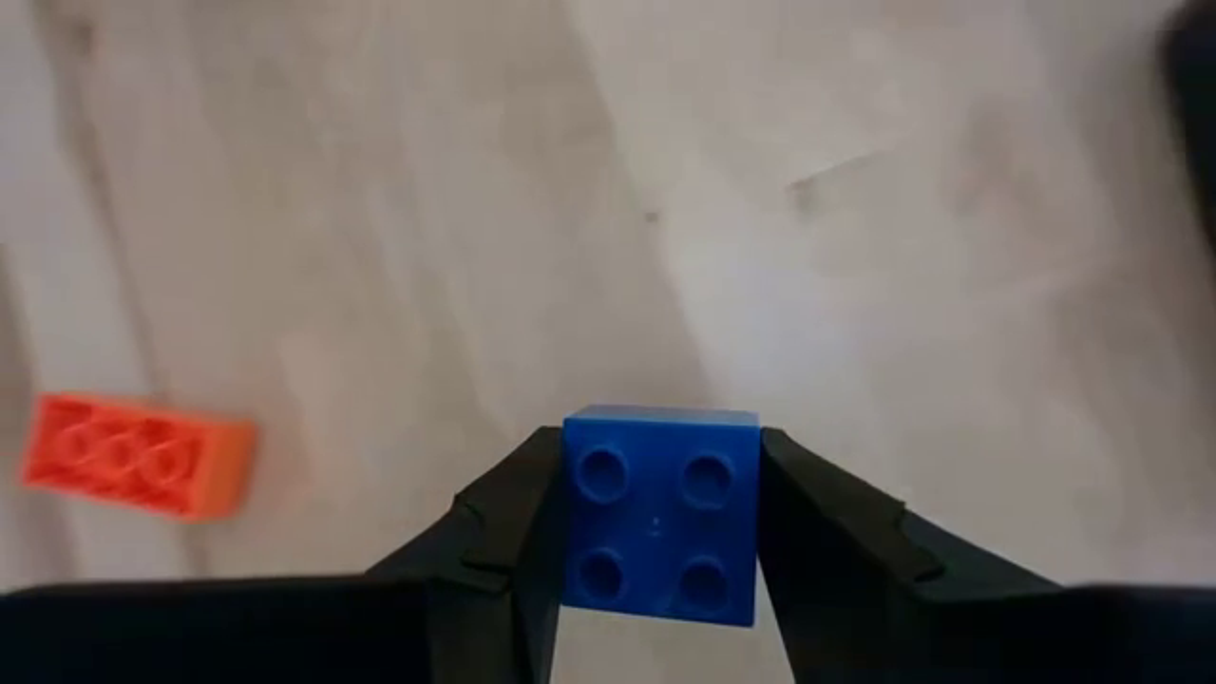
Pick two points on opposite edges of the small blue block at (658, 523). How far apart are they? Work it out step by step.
Actual size ~ 3.2 cm
Opposite edges: (654, 617), (663, 412)
Size in pixels = sqrt((663 - 654)**2 + (617 - 412)**2) = 205 px
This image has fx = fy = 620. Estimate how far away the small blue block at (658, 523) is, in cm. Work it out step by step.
Distance = focal length * actual size / size in pixels = 620 * 3.2 / 205 = 9.7 cm
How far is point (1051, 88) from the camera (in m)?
0.202
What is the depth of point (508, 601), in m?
0.057
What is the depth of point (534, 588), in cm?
6.3
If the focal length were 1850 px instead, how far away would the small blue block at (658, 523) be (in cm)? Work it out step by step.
Distance = focal length * actual size / size in pixels = 1850 * 3.2 / 205 = 28.9 cm
